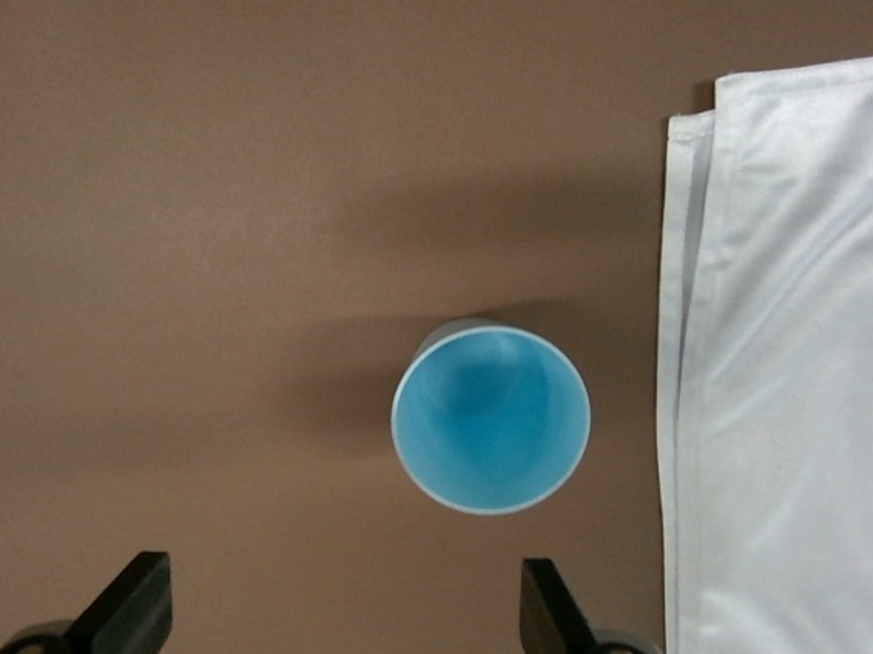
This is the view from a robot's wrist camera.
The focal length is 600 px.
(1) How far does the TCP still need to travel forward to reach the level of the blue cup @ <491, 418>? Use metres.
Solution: ~0.152 m
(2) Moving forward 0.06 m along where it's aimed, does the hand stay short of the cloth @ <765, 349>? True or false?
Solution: True
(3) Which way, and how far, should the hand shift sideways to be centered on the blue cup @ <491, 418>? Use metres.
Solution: Right: 0.066 m
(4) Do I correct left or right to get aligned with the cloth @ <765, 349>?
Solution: Right
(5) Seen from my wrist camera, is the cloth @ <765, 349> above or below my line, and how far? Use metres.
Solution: Up: 0.055 m
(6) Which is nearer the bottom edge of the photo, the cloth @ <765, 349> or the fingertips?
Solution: The fingertips
